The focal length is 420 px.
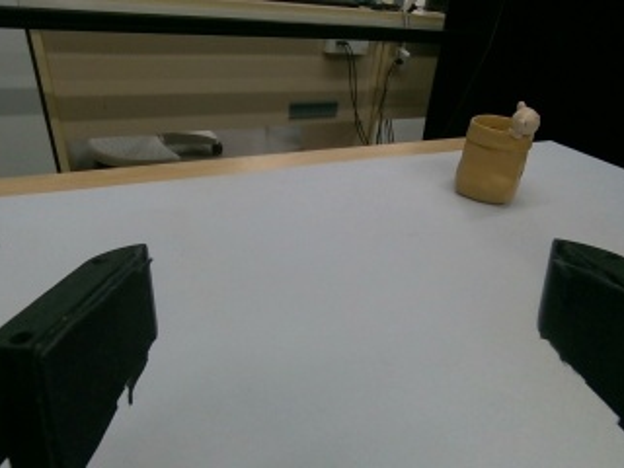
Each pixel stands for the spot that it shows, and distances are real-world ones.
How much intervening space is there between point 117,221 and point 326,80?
1387 millimetres

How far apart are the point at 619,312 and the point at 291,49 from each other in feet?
5.12

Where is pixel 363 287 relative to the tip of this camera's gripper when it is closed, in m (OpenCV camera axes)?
(0.031, 0.032, 0.201)

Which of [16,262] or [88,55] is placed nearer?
[16,262]

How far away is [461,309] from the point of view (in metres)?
0.30

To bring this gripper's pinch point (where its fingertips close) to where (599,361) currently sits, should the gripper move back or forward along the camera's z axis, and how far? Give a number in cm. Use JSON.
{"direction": "back", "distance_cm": 3.5}

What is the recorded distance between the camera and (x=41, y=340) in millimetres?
57

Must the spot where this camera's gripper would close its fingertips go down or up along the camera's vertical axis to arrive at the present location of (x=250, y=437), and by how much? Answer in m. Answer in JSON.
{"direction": "down", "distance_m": 0.091}

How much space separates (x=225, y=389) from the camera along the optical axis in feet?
0.74

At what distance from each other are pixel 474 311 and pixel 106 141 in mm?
1950

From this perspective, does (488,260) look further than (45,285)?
Yes

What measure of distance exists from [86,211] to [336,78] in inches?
55.25

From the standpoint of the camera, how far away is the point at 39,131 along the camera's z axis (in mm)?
1244

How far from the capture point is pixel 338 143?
5.941ft

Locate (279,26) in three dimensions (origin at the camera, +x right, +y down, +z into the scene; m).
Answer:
(-0.085, -0.545, 1.104)

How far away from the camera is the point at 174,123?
4.729 ft

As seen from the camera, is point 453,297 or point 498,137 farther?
point 498,137

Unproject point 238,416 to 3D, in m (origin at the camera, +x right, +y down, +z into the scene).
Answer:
(-0.037, 0.092, 0.212)

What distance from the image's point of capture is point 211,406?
216 mm

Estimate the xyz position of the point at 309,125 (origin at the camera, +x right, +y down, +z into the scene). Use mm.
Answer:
(-13, -430, 1680)

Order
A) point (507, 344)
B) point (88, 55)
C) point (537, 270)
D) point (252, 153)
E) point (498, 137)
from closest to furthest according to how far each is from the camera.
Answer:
point (507, 344), point (537, 270), point (498, 137), point (88, 55), point (252, 153)

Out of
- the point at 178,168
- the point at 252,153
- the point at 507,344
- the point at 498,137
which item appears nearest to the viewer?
the point at 507,344

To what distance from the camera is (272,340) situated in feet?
0.85

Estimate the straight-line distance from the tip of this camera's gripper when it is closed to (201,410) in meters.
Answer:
0.14

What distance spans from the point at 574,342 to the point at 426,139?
5.606 ft

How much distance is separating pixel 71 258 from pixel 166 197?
0.12 m

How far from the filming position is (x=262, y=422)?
0.21 metres
